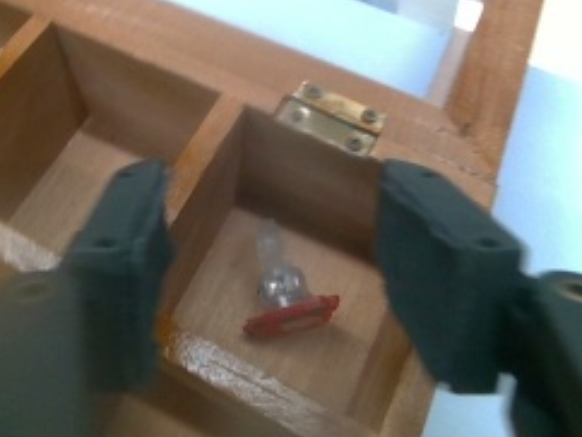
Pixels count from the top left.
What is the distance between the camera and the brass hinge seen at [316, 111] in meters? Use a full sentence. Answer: The depth of the brass hinge seen at [316, 111] is 0.136 m.
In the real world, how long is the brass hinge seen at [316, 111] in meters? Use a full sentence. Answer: The longest side of the brass hinge seen at [316, 111] is approximately 0.025 m.
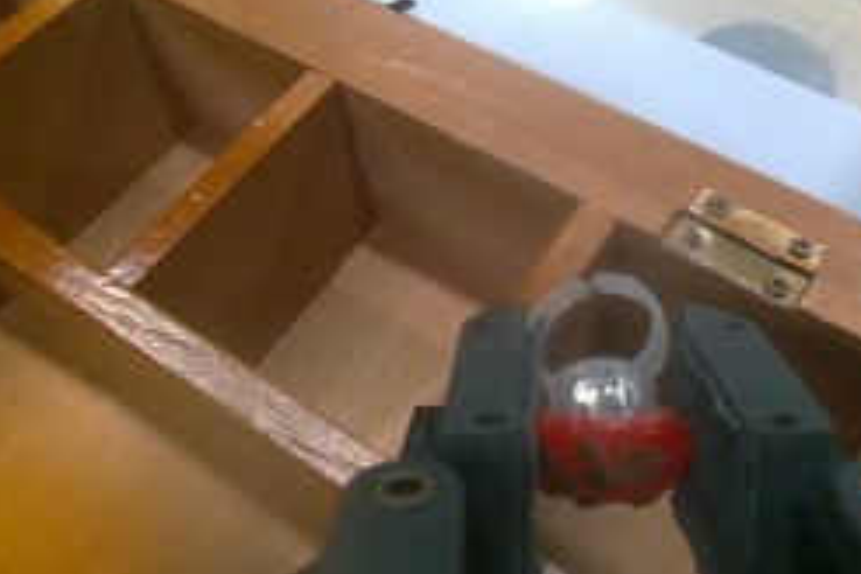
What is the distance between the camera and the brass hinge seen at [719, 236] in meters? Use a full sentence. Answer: The depth of the brass hinge seen at [719, 236] is 0.133 m.
